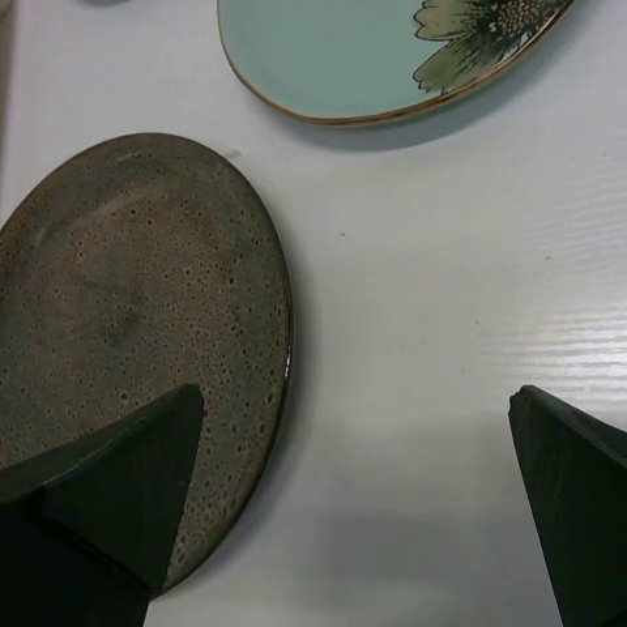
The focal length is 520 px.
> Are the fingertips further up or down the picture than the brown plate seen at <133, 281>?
down
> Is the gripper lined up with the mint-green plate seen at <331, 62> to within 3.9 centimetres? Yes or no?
yes
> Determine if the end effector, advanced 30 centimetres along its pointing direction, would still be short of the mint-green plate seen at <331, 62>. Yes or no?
no
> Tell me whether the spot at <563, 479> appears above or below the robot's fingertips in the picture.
below
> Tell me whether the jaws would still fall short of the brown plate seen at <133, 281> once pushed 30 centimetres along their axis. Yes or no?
no
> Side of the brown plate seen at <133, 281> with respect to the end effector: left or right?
left
